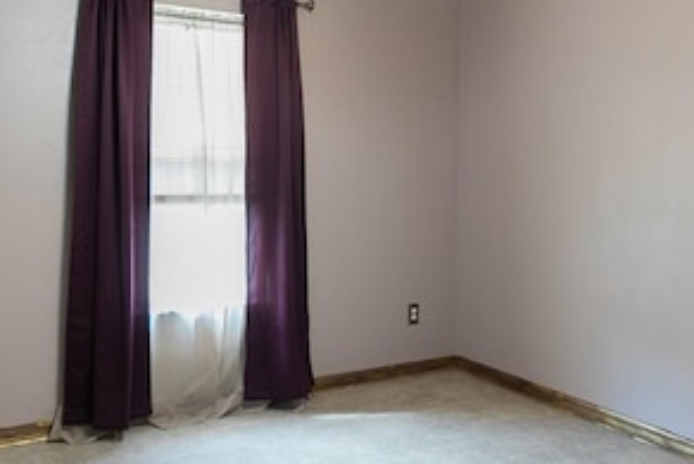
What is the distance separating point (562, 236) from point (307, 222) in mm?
1315

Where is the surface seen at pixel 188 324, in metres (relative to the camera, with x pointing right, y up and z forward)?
(-0.78, -0.44, 3.46)

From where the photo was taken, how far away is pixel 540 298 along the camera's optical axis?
389 cm

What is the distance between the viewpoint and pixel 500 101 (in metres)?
4.02

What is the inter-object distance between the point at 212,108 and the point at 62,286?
1.09 metres

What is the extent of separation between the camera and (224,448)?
3.12 metres

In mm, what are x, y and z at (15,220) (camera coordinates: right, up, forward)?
(-1444, 58, 2995)

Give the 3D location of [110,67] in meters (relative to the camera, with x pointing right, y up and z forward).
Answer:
(-1.06, 0.74, 3.04)

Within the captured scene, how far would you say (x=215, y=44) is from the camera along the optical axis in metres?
3.39

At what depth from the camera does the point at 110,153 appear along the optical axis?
306 centimetres

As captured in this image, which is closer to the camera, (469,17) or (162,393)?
(162,393)

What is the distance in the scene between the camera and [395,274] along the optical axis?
13.7 feet

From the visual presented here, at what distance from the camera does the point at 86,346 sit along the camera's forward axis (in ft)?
10.3

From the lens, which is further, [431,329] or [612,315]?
[431,329]

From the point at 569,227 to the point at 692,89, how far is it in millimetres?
910

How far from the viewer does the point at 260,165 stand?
3528 mm

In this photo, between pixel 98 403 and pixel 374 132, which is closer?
pixel 98 403

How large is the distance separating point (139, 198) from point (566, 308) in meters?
2.20

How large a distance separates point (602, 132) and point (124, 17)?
7.64 ft

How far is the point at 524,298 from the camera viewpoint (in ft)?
13.1

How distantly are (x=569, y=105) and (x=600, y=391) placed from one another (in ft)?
4.60
